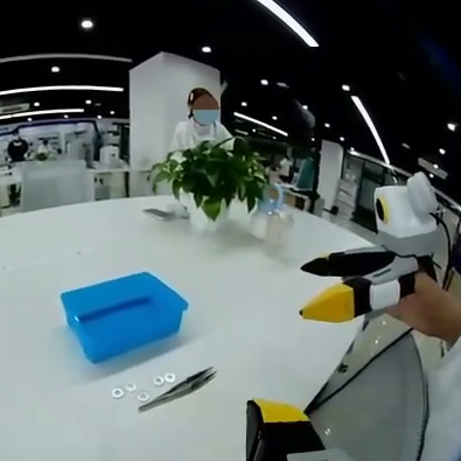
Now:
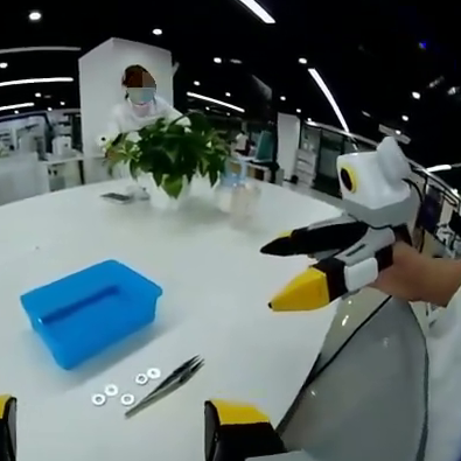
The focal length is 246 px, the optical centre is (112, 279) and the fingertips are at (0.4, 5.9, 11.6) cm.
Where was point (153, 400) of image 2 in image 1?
[166, 400]
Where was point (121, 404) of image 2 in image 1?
[137, 400]
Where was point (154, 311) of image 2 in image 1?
[179, 322]
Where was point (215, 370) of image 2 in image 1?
[226, 383]
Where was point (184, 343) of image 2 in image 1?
[203, 355]
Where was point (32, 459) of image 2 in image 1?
[50, 440]
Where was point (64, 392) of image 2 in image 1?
[88, 383]
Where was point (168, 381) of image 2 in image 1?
[181, 385]
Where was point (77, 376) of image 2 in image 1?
[102, 371]
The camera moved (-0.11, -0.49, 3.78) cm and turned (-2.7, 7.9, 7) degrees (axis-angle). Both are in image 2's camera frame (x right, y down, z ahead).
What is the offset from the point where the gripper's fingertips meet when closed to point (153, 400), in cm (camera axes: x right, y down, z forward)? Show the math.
Same point in image 1: (166, 400)
Lens distortion: too large to triangulate
Estimated depth ≈ 25.1 cm
Right of the camera ≈ 4.6 cm
Down from the camera ≈ 13.5 cm
From the fingertips = (right, down, depth) - fingertips = (4.6, 13.5, 25.1) - (0.4, 5.9, 11.6) = (4.2, 7.6, 13.5) cm
Between the fingers? no
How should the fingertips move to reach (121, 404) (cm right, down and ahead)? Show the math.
Same point in image 1: (137, 400)
Lens distortion: significant, but it mostly cancels in the depth
Corrected for the turn = (137, 400) rotated by (2.7, -7.9, -7) degrees = (116, 383)
Parallax in y = 383 - 404 = -21 px
Pixels from centre = 383 - 279 = 104 px
Depth = (focal length × move down - pixels from centre × move ahead) / parallax = (246 × (-0.49) - 104 × 3.78) / (-21) = (-120.54 - 393.12) / (-21) = -513.66 / (-21) = 24.5 cm
Right of the camera ≈ 1.0 cm
Down from the camera ≈ 13.6 cm
From the fingertips = (right, down, depth) - fingertips = (1.0, 13.6, 24.5) - (0.4, 5.9, 11.6) = (0.6, 7.7, 12.9) cm
Between the fingers? no
